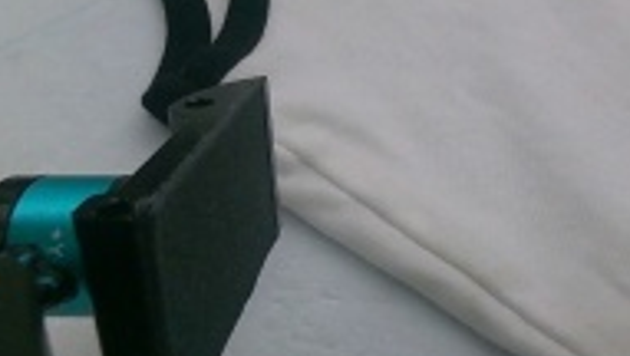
> The spot at pixel (341, 64): less than 7 cm from camera? Reply YES or NO.
NO
> How far away from the viewer does the spot at pixel (272, 324) sit? Answer in a sentence.
It's about 12.6 cm away.
> The spot at pixel (509, 209) or the spot at pixel (61, 206), farther from camera? Answer in a sentence.
The spot at pixel (509, 209) is more distant.
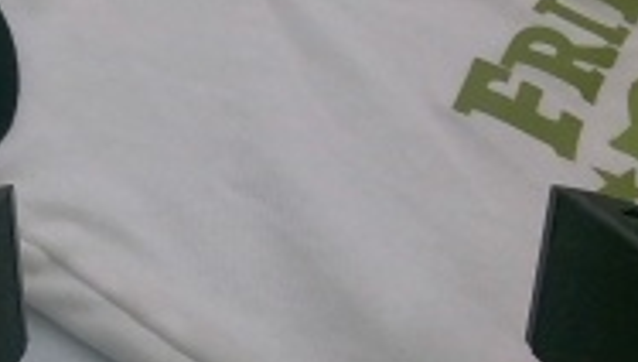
> The spot at pixel (189, 124): less than 10 cm from camera? Reply YES or NO.
NO
> How far away from the viewer does the spot at pixel (185, 281) sit? Answer in a sentence.
It's about 13.6 cm away.
> The spot at pixel (615, 309) or the spot at pixel (220, 141), farther from camera? Answer in a sentence.
The spot at pixel (220, 141) is more distant.
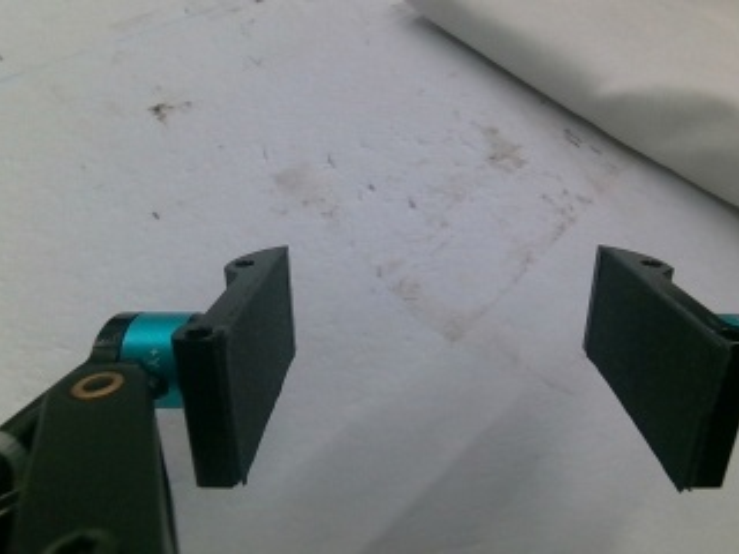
> The spot at pixel (315, 220): less than 29 cm from camera? Reply YES or NO.
YES
> How far away from the viewer does the spot at pixel (114, 174) sit? Answer in a sentence.
It's about 15.3 cm away.
> The spot at pixel (502, 495) or the spot at pixel (710, 218), farther from camera? Answer in a sentence.
The spot at pixel (710, 218) is more distant.
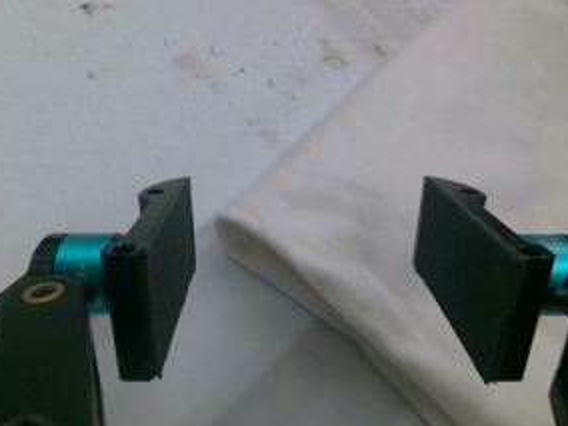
> The spot at pixel (277, 323): less than 30 cm from camera? Reply YES or NO.
YES
> How far away from the viewer does the spot at pixel (9, 291) sit? Answer in a sentence.
It's about 6.5 cm away.
> The spot at pixel (127, 395) or the spot at pixel (85, 241), farther from camera? Answer in a sentence.
The spot at pixel (127, 395) is more distant.
